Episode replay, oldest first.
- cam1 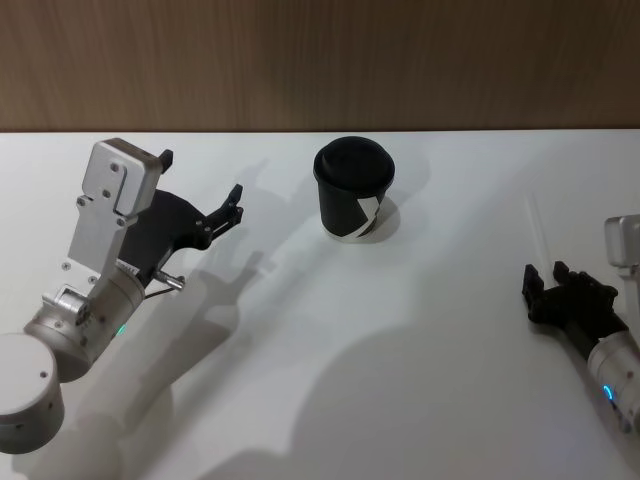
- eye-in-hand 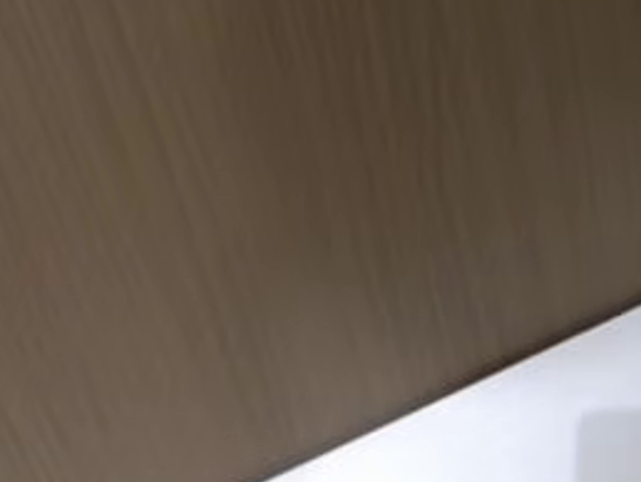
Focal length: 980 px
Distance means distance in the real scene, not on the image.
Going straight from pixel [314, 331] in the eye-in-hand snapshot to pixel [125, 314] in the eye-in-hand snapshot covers 0.078 m.
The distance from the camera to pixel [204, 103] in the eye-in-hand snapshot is 0.355 m.
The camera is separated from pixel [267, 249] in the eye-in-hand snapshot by 0.380 m.
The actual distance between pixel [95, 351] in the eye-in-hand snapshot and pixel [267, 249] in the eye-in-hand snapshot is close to 0.075 m.
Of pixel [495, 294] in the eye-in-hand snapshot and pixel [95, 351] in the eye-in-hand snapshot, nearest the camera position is pixel [95, 351] in the eye-in-hand snapshot.
